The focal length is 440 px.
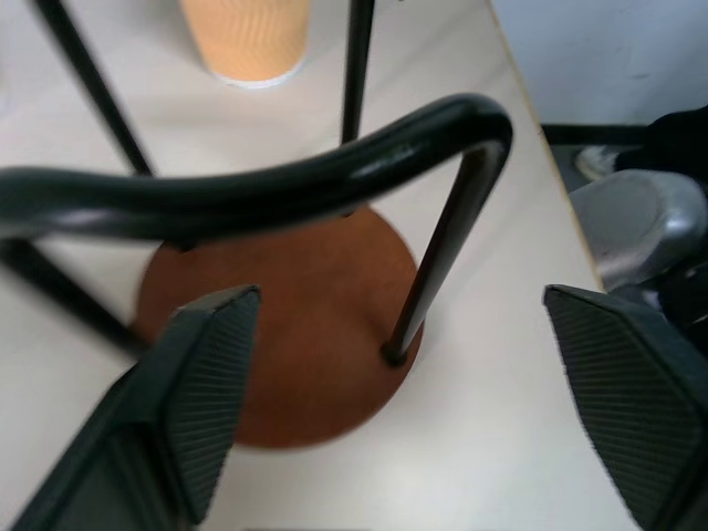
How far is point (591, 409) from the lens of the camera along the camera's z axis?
82mm

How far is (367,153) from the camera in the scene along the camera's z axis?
0.052 m

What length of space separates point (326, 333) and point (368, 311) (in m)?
0.018

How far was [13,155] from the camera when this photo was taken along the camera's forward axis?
0.189 m

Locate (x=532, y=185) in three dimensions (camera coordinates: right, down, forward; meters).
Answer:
(0.085, -0.039, 0.207)

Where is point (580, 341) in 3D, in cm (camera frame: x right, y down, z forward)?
(4.5, 1.5, 8.6)

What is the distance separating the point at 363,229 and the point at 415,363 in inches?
2.22

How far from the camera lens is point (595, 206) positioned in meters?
0.360

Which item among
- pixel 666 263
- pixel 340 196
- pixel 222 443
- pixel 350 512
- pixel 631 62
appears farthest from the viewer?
pixel 631 62

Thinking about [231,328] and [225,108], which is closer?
[231,328]

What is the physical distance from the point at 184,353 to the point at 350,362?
0.093 metres

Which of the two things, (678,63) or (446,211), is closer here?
(446,211)

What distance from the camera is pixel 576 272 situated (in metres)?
0.187

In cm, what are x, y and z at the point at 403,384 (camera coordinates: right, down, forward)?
(1.8, 4.3, 16.0)

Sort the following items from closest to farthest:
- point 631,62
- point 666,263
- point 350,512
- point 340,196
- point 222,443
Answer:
point 340,196, point 222,443, point 350,512, point 666,263, point 631,62

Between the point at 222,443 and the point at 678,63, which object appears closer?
the point at 222,443

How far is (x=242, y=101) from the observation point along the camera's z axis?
8.53 inches

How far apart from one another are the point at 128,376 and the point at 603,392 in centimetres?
7.9

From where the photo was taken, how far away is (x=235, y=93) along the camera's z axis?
0.717 ft

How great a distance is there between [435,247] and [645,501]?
0.186 feet

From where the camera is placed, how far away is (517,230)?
193 mm

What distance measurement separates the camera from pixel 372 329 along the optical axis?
159mm

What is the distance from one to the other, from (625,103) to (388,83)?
0.900 m
